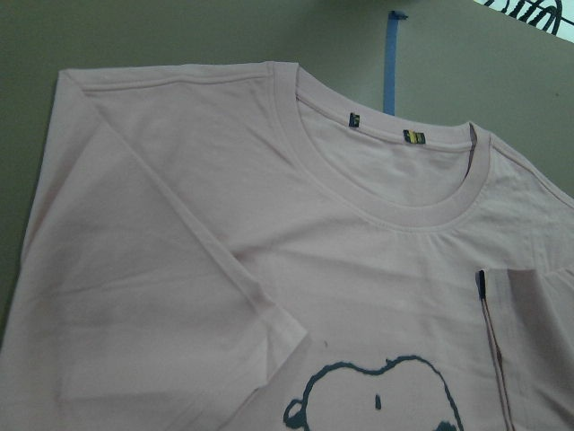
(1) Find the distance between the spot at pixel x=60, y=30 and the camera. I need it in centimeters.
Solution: 26.1
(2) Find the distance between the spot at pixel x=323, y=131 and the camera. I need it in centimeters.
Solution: 30.2
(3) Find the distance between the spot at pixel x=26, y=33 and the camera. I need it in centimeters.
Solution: 25.4
